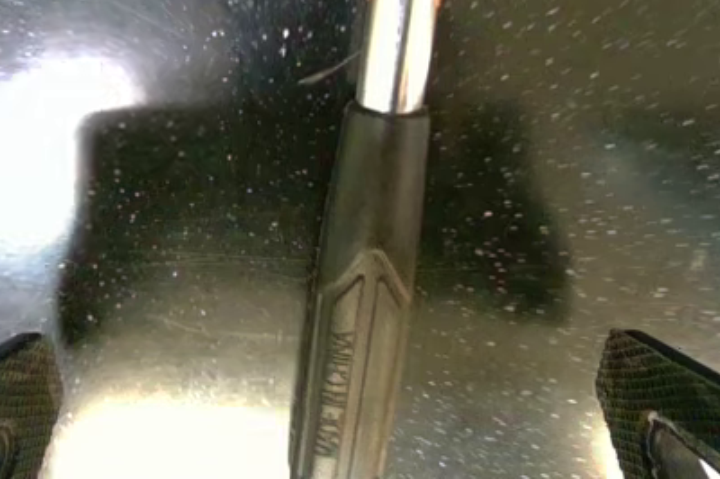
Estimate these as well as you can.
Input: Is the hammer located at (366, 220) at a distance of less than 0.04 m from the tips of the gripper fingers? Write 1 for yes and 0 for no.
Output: 1
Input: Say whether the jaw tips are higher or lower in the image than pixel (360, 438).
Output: higher
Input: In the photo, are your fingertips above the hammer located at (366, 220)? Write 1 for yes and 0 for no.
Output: 0
